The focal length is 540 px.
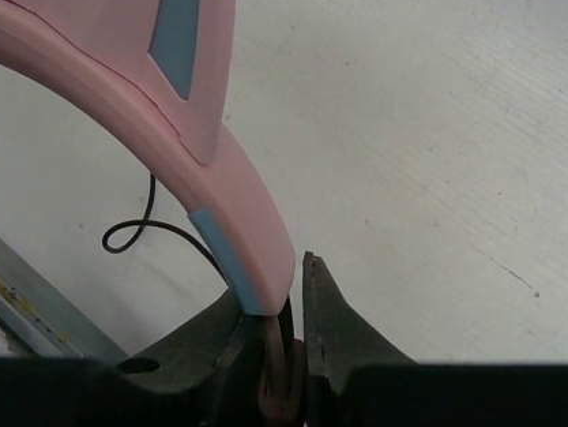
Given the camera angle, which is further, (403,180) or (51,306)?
(51,306)

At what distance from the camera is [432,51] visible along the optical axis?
0.279 metres

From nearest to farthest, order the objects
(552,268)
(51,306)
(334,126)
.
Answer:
(552,268) → (334,126) → (51,306)

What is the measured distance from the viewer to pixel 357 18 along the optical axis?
290mm

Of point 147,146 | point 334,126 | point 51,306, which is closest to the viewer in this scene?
point 147,146

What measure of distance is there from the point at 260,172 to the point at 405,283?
0.314 ft

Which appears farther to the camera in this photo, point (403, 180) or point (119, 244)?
point (119, 244)

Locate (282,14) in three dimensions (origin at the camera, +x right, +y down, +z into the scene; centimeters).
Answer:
(-0.1, -11.2, 29.9)

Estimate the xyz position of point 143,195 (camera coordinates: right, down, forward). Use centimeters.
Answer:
(-7.8, -1.0, 30.1)

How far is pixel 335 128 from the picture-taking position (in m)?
0.284

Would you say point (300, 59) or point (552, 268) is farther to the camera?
point (300, 59)

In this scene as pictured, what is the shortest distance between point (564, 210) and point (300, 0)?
18.0 centimetres

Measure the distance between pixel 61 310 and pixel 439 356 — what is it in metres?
0.206

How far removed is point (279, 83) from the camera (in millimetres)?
294

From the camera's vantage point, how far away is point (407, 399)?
33 mm

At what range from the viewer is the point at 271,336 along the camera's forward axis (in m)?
0.101

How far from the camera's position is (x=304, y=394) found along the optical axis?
0.107 m

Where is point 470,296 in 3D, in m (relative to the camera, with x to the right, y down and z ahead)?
(0.092, 0.041, 0.260)

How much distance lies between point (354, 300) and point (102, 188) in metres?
0.154

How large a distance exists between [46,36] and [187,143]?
28 millimetres

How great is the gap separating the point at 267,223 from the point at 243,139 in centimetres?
19.4

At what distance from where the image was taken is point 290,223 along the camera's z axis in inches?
11.12

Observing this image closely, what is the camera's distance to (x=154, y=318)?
29.1cm
